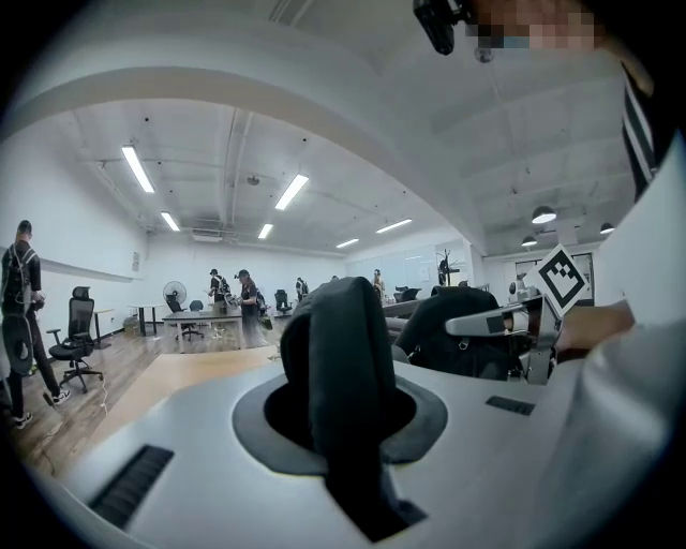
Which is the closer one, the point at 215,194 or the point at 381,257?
the point at 215,194

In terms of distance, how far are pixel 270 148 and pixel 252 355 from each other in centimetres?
325.5

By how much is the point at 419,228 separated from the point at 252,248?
238.48 inches

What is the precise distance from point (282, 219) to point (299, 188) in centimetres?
313.8

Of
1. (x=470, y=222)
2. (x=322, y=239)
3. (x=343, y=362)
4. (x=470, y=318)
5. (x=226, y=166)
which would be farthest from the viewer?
(x=322, y=239)

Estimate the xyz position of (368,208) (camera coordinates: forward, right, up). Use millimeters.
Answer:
(4971, 844, 2127)

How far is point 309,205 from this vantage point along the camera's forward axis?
461.9 centimetres

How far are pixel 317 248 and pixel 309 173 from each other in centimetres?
350.2

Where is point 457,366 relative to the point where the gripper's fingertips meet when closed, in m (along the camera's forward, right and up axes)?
(0.059, 0.143, -0.068)

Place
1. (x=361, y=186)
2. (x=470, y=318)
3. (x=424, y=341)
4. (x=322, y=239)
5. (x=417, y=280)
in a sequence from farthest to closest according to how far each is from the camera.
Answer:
(x=322, y=239) → (x=417, y=280) → (x=361, y=186) → (x=424, y=341) → (x=470, y=318)

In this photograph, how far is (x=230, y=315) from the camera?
229.0cm

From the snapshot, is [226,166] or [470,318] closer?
[470,318]

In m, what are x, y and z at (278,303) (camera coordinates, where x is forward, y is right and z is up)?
(5.671, -2.352, -1.099)

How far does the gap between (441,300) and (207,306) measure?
6.14m

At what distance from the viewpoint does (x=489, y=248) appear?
529.7 centimetres

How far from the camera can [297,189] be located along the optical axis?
257.7cm

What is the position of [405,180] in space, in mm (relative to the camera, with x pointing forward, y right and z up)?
(1446, 646, 952)

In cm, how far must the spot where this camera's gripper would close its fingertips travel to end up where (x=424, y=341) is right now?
13.9

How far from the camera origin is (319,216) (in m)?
5.34

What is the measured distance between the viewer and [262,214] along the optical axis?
16.088ft

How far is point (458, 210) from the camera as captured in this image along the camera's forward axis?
221.2 cm

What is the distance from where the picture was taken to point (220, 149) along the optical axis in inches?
73.99

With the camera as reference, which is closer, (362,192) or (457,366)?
(457,366)

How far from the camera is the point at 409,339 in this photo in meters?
0.21

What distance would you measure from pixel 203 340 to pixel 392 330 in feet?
14.58

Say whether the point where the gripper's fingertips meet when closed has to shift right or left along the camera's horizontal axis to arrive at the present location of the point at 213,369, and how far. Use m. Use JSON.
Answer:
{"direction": "left", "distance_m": 0.633}

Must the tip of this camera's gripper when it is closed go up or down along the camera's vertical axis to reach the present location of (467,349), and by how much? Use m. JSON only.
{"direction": "down", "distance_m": 0.043}
